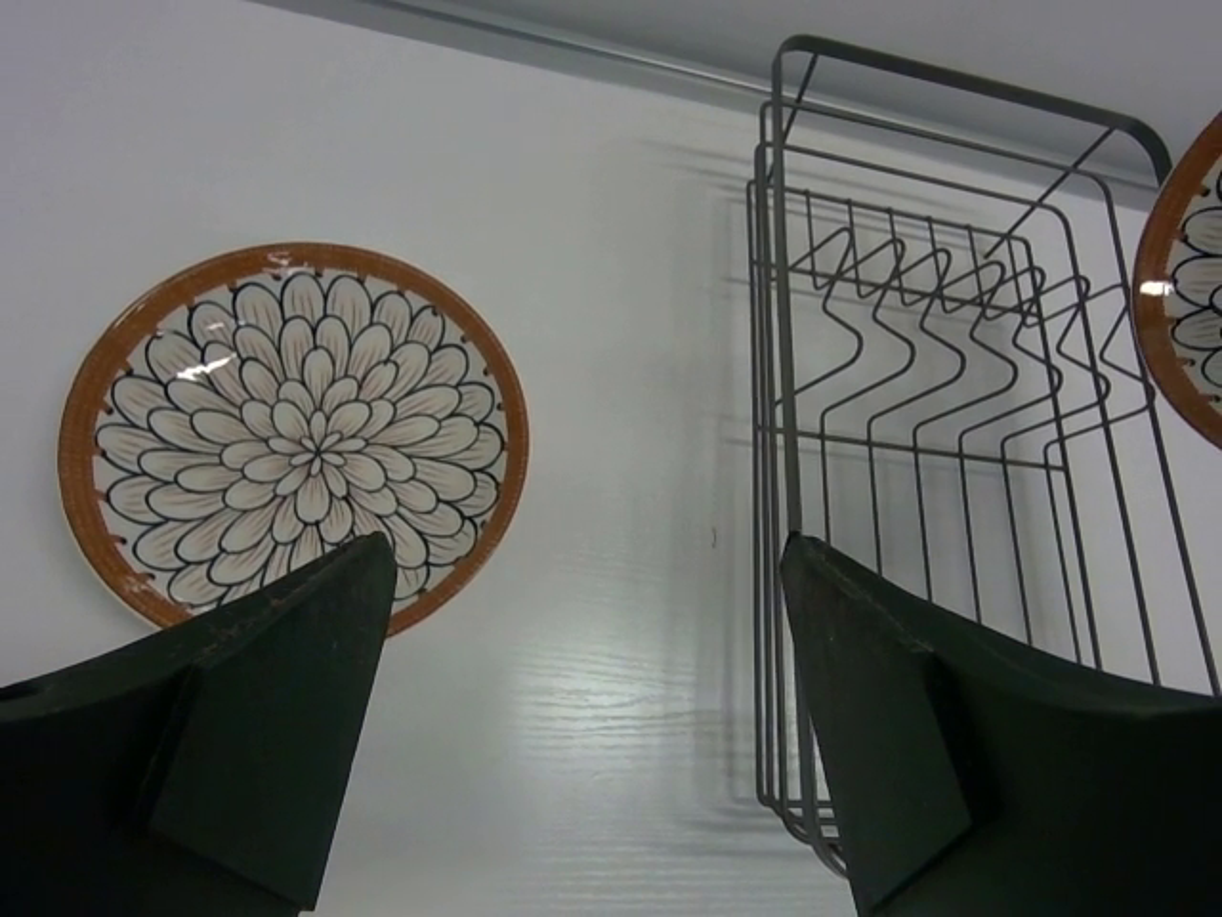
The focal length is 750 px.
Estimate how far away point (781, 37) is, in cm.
52.5
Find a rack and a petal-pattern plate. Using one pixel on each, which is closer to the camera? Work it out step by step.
Rack: at (957, 419), depth: about 47.0 cm
Petal-pattern plate: at (294, 400), depth: about 37.5 cm
Compare the depths: 37.5 < 47.0
Closer to the camera: petal-pattern plate
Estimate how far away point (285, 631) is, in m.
0.099
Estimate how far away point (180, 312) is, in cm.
35.8
